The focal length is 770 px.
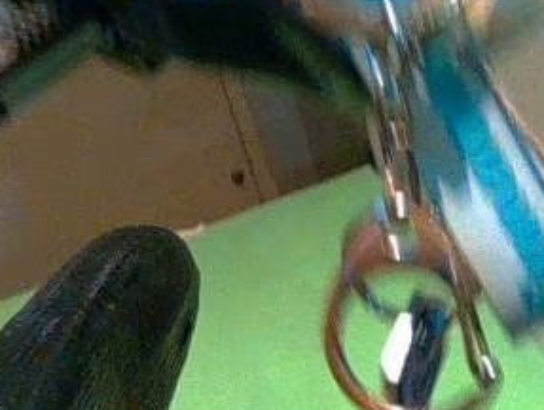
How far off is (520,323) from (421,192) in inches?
0.85

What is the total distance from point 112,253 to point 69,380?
21 mm

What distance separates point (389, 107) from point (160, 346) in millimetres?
40

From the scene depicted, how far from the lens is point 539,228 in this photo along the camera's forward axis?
3.76 inches

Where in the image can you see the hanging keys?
(398, 314)

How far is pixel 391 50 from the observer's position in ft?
0.308

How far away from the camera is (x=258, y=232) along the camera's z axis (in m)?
0.833

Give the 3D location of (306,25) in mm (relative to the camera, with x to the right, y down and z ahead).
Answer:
(5, -24, 103)

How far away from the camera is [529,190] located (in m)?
0.095

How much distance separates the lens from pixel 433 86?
0.095 meters

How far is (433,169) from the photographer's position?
0.098 m

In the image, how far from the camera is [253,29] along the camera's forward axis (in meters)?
0.112

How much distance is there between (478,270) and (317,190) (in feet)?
2.513

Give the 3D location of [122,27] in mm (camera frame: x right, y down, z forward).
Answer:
(-27, -32, 146)

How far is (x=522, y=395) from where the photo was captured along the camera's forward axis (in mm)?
503
